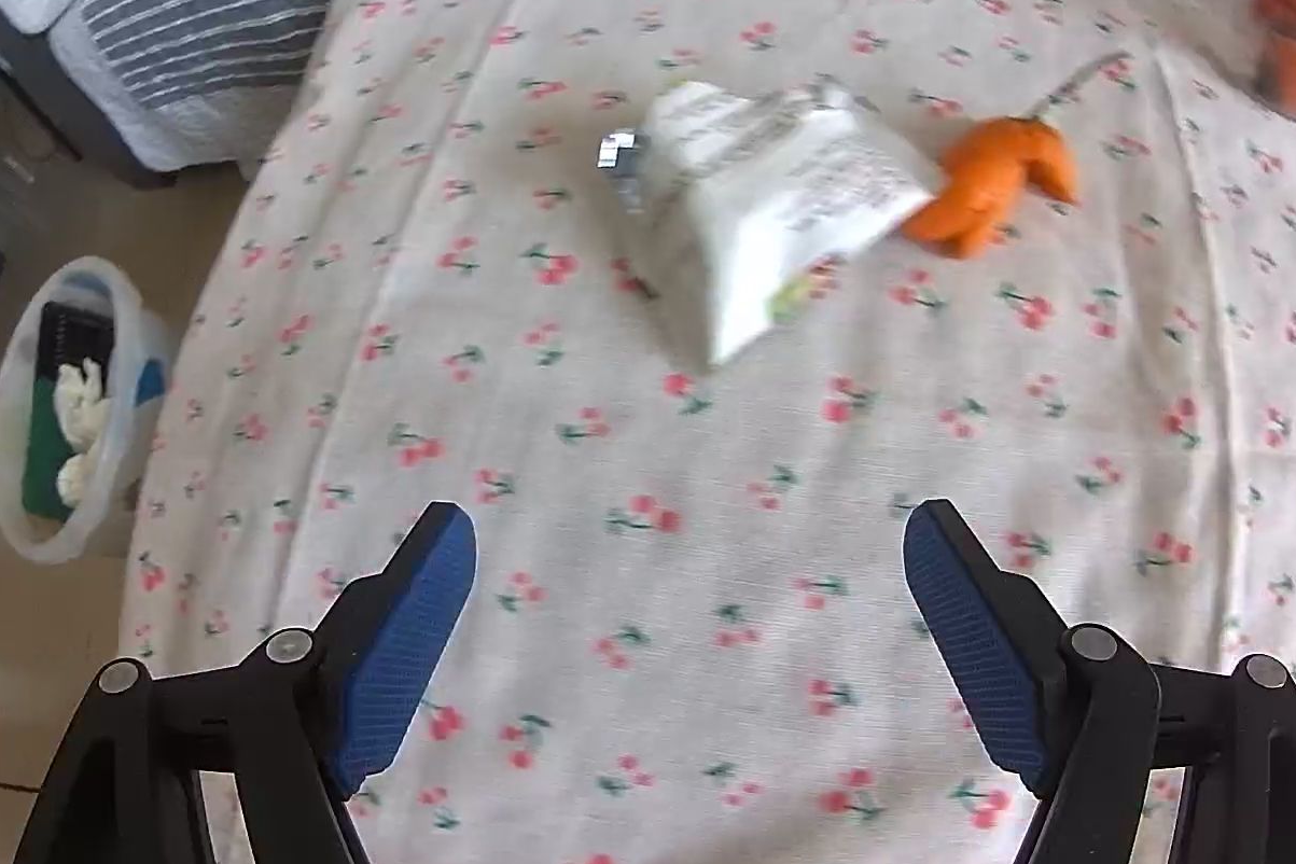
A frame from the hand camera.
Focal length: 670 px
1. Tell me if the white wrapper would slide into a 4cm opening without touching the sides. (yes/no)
no
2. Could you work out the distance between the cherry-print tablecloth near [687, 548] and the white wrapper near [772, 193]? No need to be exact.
10cm
